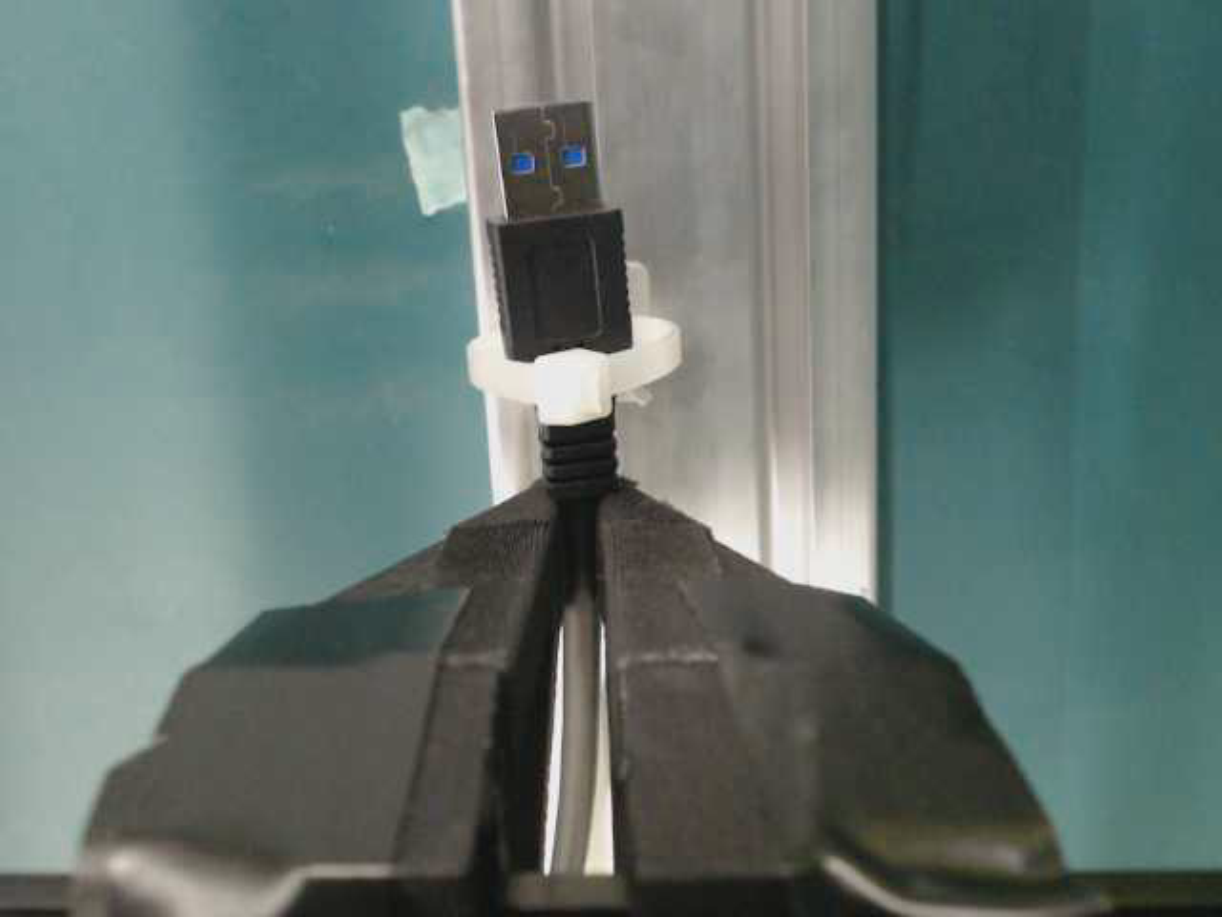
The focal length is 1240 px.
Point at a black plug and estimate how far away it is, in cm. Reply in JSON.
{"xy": [558, 243], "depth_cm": 15.2}
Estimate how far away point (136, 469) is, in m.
0.212
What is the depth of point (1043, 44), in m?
0.204
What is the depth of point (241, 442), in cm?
21.3
